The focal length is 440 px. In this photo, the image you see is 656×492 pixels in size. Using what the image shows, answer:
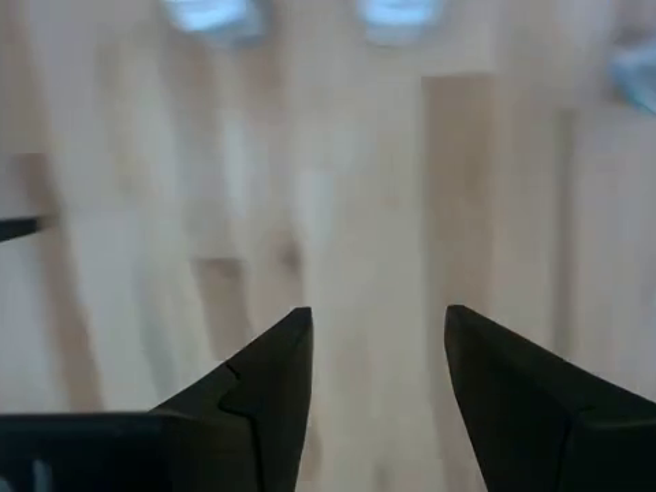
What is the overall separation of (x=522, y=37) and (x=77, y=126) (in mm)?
304

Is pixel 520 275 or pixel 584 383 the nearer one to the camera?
pixel 584 383

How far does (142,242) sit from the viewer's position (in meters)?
0.328

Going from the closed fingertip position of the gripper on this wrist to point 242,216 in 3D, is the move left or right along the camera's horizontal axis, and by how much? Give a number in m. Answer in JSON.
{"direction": "left", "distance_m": 0.073}

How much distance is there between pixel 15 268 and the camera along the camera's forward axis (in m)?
0.341

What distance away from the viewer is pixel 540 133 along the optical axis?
288mm

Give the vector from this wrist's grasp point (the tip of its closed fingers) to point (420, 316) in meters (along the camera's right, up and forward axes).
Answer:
(0.055, -0.032, 0.215)

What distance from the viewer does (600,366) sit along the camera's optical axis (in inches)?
12.64

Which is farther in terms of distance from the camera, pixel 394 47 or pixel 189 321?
pixel 189 321

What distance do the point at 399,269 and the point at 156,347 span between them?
19.8 cm

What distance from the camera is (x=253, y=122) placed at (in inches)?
11.88

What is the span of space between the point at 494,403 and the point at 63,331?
364 mm

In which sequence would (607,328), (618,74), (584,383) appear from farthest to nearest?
(607,328) → (618,74) → (584,383)

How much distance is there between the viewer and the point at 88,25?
296 millimetres

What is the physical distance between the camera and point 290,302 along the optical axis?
1.081 ft

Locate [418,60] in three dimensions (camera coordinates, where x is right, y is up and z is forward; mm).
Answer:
(59, 119, 284)

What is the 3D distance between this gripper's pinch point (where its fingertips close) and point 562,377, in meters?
0.048

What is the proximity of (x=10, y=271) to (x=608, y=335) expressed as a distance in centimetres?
45.2

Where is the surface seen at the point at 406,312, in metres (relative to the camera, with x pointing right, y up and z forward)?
(0.058, -0.049, 0.324)

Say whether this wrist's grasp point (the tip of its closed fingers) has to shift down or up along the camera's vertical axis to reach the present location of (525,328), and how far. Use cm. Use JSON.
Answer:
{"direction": "down", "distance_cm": 4.0}

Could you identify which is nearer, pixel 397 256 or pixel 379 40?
pixel 379 40

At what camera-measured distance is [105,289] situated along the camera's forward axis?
339 mm

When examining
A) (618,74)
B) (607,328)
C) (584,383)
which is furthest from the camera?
(607,328)

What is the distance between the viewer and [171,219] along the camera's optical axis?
1.057 ft

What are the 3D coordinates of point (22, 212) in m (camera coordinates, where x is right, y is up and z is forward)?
(-0.226, 0.025, 0.330)

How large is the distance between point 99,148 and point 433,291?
25.9 cm

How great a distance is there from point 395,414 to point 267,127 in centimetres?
23.6
